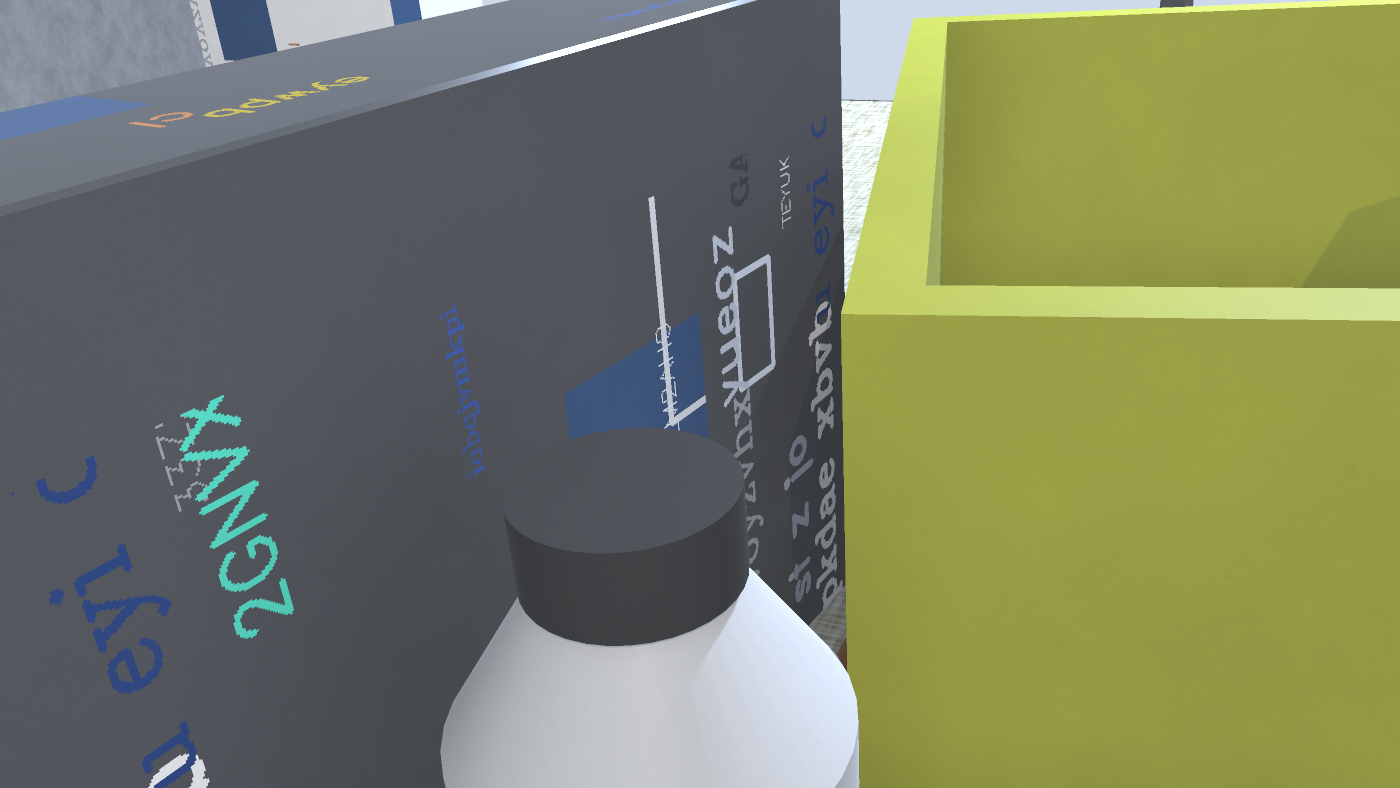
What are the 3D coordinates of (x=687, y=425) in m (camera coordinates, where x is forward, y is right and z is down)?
(0.235, -0.003, 0.006)

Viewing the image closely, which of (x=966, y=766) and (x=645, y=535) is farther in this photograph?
(x=966, y=766)

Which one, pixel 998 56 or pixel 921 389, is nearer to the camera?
pixel 921 389

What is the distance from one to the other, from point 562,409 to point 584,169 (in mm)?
42

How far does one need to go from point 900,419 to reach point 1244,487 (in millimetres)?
55

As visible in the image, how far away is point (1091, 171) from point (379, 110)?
35.3cm

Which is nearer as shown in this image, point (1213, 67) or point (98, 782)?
point (98, 782)

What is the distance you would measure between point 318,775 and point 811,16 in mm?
175

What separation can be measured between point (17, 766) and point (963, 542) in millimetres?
142

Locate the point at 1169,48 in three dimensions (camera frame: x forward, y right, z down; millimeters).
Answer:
(420, 172, -127)

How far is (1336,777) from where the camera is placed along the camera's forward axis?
204mm

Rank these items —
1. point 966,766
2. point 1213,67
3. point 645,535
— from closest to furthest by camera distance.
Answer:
1. point 645,535
2. point 966,766
3. point 1213,67

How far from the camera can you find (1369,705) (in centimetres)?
19.6

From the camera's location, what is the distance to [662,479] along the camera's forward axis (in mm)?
142

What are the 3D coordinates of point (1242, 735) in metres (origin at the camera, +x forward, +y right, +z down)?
(0.204, 0.097, 0.061)

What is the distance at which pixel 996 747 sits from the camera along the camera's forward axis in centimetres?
21.7

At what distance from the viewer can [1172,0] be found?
227.5cm

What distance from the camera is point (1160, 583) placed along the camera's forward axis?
0.194m

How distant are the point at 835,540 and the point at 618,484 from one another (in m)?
0.174

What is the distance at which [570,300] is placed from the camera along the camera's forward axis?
0.197 metres

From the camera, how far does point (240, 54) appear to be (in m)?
0.371

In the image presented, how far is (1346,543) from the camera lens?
0.184 m

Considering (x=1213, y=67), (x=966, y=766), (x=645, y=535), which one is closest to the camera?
(x=645, y=535)
